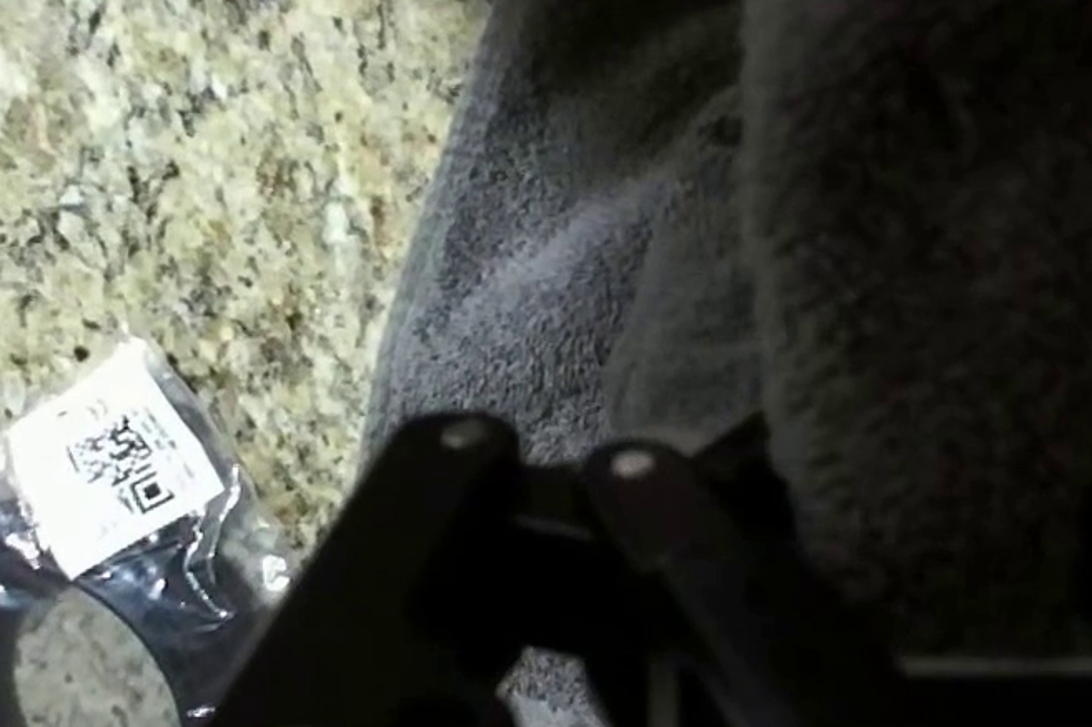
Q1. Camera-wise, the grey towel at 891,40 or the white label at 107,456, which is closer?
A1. The grey towel

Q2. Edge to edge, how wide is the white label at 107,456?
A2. ~50 mm

